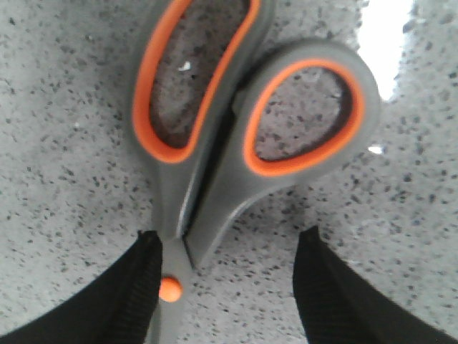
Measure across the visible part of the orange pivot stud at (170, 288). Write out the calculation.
Physical span ≈ 1.1 cm
Endpoints: (168, 302), (173, 276)
Span in pixels = sqrt((173 - 168)^2 + (302 - 276)^2) = 26 px
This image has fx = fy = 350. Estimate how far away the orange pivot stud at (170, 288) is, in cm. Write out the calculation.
Depth = focal length * physical span / span in pixels = 350 * 1.1 / 26 = 14.8 cm
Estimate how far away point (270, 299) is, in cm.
13.9
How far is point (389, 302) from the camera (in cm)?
7.7
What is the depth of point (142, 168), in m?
0.13
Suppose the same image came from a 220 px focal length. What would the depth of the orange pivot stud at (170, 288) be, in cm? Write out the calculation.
Depth = focal length * physical span / span in pixels = 220 * 1.1 / 26 = 9.3 cm
